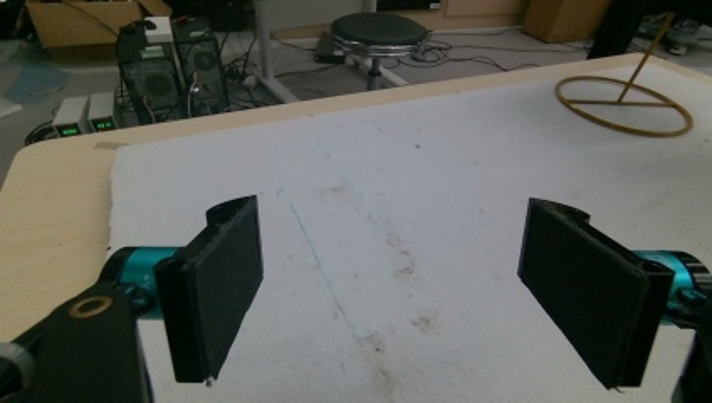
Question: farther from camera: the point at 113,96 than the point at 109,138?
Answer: yes

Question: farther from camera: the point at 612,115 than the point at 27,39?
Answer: no

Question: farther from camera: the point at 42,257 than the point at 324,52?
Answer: no

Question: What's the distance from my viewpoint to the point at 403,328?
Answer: 0.221 m

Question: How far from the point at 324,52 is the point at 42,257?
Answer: 2.158 m

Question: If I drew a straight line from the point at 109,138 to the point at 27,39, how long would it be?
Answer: 2.538 m

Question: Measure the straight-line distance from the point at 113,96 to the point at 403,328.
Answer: 1.621 m

